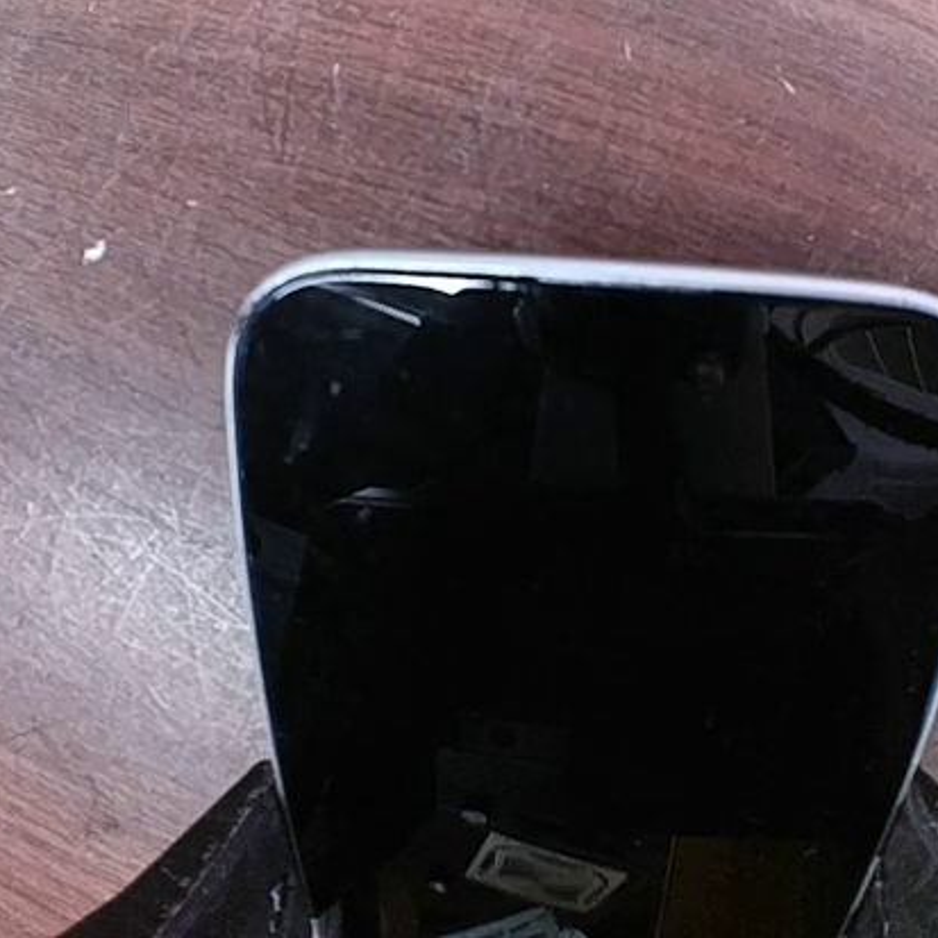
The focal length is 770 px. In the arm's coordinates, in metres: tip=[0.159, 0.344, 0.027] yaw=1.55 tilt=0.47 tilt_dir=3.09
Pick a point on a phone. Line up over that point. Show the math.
Phone: at (614, 541)
Going straight down, the gripper lands at: (580, 800)
Gap right in the image ≈ 0.003 m
Gap up in the image ≈ 0.038 m
Image right, in the arm's axes = (cos(yaw), sin(yaw)) = (cos(1.55), sin(1.55)) = (0.021, 1.000)
Image up, in the arm's axes = (-sin(yaw), cos(yaw)) = (-1.000, 0.021)
Move = gap right · image right + gap up · image up = 0.003 · (0.021, 1.000) + 0.038 · (-1.000, 0.021) = (-0.038, 0.004) m
New position = tip + move = (0.159, 0.344) + (-0.038, 0.004) = (0.121, 0.348) m
Length of the move = √((-0.038)² + 0.004²) = 0.038 m
Lined up before moving (within 0.02 m)? 0.038 ≥ 0.02, so no
